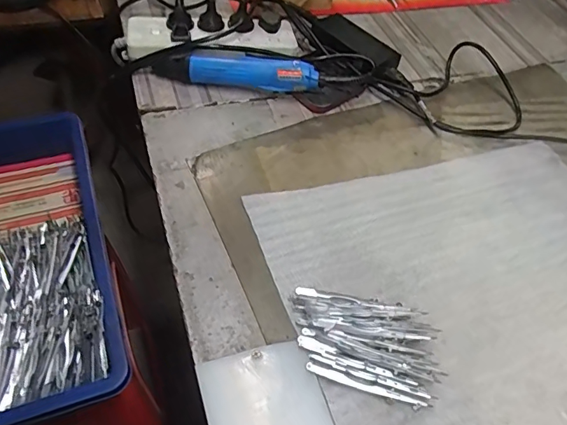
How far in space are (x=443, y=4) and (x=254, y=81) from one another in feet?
1.284

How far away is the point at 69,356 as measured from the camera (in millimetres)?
496

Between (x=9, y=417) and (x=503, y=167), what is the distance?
1.928 ft

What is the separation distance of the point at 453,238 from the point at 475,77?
0.971 feet

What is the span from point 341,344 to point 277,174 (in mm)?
208

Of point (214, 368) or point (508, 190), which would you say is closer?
point (214, 368)

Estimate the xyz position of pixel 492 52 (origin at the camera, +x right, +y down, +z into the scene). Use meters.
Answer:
(0.309, -0.237, 0.700)

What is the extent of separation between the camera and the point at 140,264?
121.5cm

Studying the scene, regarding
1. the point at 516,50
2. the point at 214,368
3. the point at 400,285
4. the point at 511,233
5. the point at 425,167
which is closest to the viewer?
the point at 214,368

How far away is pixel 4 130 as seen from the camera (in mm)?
692

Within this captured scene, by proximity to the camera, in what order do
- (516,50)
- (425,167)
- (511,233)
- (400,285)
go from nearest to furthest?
1. (400,285)
2. (511,233)
3. (425,167)
4. (516,50)

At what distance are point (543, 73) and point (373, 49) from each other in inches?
10.21

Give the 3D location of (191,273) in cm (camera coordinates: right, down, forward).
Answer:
(-8.6, 5.7, 45.1)

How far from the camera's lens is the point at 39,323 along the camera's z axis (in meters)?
0.492

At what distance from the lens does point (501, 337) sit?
1.445ft

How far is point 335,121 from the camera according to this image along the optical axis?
0.608 meters

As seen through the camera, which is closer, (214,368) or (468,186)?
(214,368)

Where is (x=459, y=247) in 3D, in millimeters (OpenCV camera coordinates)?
(184, 37, 495)

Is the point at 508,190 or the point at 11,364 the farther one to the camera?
the point at 508,190

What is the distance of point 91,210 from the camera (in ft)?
1.952

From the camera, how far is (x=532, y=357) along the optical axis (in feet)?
1.408

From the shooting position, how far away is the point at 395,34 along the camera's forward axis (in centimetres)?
72.1

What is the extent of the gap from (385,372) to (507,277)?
0.575 feet
